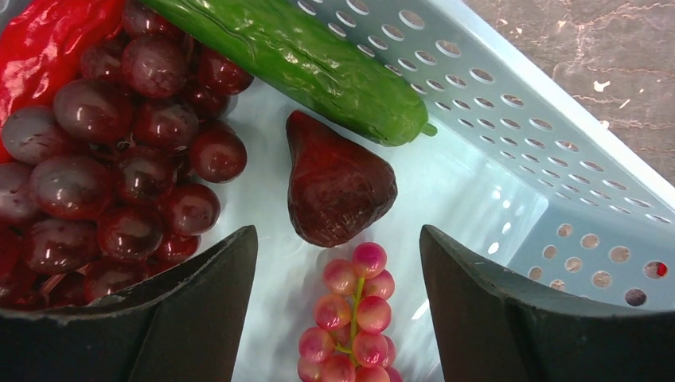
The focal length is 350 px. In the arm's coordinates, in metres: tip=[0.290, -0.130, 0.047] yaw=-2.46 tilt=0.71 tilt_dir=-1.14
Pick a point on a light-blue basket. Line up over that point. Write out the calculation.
Light-blue basket: pixel (510, 119)
Where the gripper would land: (338, 234)
Gap right in the image ≈ 0.065 m
Gap up in the image ≈ 0.049 m
Image right, in the arm's axes = (cos(yaw), sin(yaw)) = (cos(-2.46), sin(-2.46)) = (-0.777, -0.630)
Image up, in the arm's axes = (-sin(yaw), cos(yaw)) = (0.630, -0.777)
Move = gap right × image right + gap up × image up = 0.065 × (-0.777, -0.630) + 0.049 × (0.630, -0.777) = (-0.020, -0.079) m
Target = tip + move = (0.290, -0.130) + (-0.020, -0.079) = (0.270, -0.209) m
Length of the move = √((-0.020)² + (-0.079)²) = 0.081 m
Lined up already (within 0.02 m)? 0.081 ≥ 0.02, so no
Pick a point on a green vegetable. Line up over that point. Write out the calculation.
Green vegetable: pixel (310, 60)
Where the gripper would land: (338, 234)
Gap right in the image ≈ -0.013 m
Gap up in the image ≈ 0.068 m
Image right, in the arm's axes = (cos(yaw), sin(yaw)) = (cos(-2.46), sin(-2.46)) = (-0.777, -0.630)
Image up, in the arm's axes = (-sin(yaw), cos(yaw)) = (0.630, -0.777)
Move = gap right × image right + gap up × image up = -0.013 × (-0.777, -0.630) + 0.068 × (0.630, -0.777) = (0.053, -0.045) m
Target = tip + move = (0.290, -0.130) + (0.053, -0.045) = (0.343, -0.175) m
Length of the move = √(0.053² + (-0.045)²) = 0.070 m
Lined up already (within 0.02 m)? 0.070 ≥ 0.02, so no
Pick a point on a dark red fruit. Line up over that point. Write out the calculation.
Dark red fruit: pixel (337, 186)
Where the gripper would land: (338, 234)
Gap right in the image ≈ -0.003 m
Gap up in the image ≈ 0.025 m
Image right, in the arm's axes = (cos(yaw), sin(yaw)) = (cos(-2.46), sin(-2.46)) = (-0.777, -0.630)
Image up, in the arm's axes = (-sin(yaw), cos(yaw)) = (0.630, -0.777)
Move = gap right × image right + gap up × image up = -0.003 × (-0.777, -0.630) + 0.025 × (0.630, -0.777) = (0.018, -0.018) m
Target = tip + move = (0.290, -0.130) + (0.018, -0.018) = (0.308, -0.148) m
Length of the move = √(0.018² + (-0.018)²) = 0.025 m
Lined up already (within 0.02 m)? 0.025 ≥ 0.02, so no
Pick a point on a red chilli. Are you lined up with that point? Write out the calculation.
Red chilli: pixel (48, 48)
Where the gripper would land: (338, 234)
Gap right in the image ≈ -0.101 m
Gap up in the image ≈ 0.074 m
Image right, in the arm's axes = (cos(yaw), sin(yaw)) = (cos(-2.46), sin(-2.46)) = (-0.777, -0.630)
Image up, in the arm's axes = (-sin(yaw), cos(yaw)) = (0.630, -0.777)
Move = gap right × image right + gap up × image up = -0.101 × (-0.777, -0.630) + 0.074 × (0.630, -0.777) = (0.125, 0.006) m
Target = tip + move = (0.290, -0.130) + (0.125, 0.006) = (0.415, -0.124) m
Length of the move = √(0.125² + 0.006²) = 0.125 m
Lined up (within 0.02 m)? 0.125 ≥ 0.02, so no
